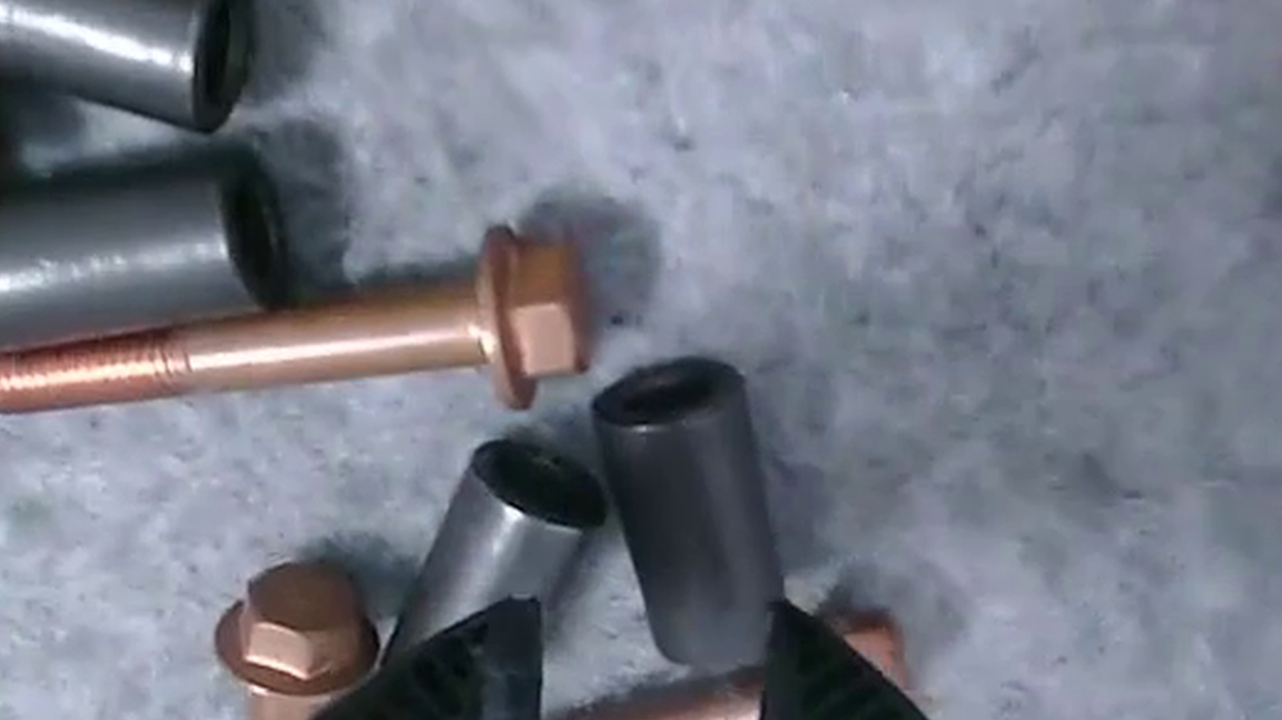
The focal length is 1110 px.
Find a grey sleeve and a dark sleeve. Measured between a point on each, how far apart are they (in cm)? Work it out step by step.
Grey sleeve: pixel (491, 551), depth ≈ 13.5 cm
Dark sleeve: pixel (691, 511), depth ≈ 13.2 cm
Gap across the image ≈ 2.5 cm
Depth gap = 13.5 - 13.2 = 0.3 cm
Distance = sqrt(gap across the image^2 + depth gap^2) = sqrt(2.5^2 + 0.3^2) = 2.5 cm
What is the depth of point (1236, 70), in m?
0.127
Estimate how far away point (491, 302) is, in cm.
12.3
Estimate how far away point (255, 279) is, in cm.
12.5
